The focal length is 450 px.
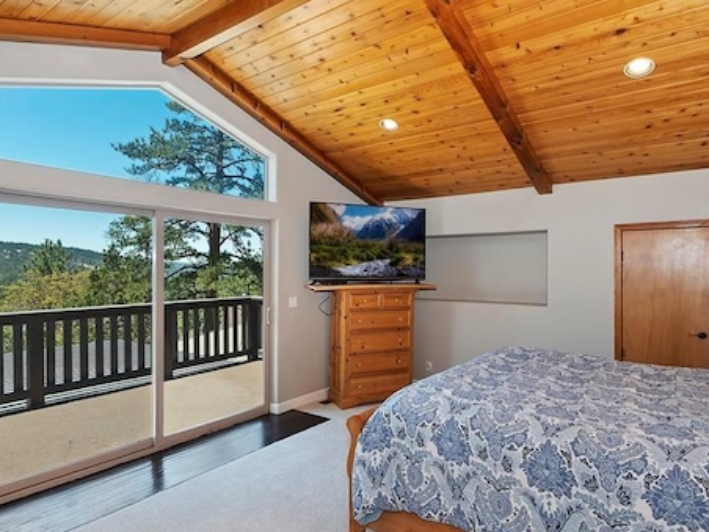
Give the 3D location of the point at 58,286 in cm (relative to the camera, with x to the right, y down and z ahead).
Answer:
(-199, 14, 319)

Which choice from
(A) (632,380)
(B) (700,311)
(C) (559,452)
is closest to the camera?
(C) (559,452)

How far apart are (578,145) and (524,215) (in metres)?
1.07

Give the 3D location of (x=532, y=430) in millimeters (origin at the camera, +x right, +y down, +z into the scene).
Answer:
(714, 657, 1778)

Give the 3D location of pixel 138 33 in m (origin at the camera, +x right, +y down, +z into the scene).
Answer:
(-1.53, -1.66, 3.32)

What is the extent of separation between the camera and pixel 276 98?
4.04m

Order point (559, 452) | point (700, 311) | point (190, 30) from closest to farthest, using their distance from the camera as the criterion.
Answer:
point (559, 452) → point (190, 30) → point (700, 311)

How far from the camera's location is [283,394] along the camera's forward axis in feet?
15.0

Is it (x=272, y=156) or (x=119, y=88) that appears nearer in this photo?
(x=119, y=88)

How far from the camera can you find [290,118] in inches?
170

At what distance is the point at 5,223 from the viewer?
9.69ft

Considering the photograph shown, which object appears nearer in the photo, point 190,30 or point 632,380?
point 632,380

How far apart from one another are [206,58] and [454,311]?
11.8ft

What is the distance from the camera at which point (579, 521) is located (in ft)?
5.20

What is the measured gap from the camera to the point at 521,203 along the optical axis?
4.74 metres

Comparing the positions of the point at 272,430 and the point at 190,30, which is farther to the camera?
the point at 272,430

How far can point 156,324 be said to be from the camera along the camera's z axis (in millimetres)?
3659

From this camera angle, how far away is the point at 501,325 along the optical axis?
16.1ft

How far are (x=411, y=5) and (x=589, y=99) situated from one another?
147 centimetres

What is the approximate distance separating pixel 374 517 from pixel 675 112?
11.0ft

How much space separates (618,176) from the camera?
13.6 ft

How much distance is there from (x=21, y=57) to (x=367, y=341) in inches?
137

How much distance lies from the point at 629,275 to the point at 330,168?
318cm
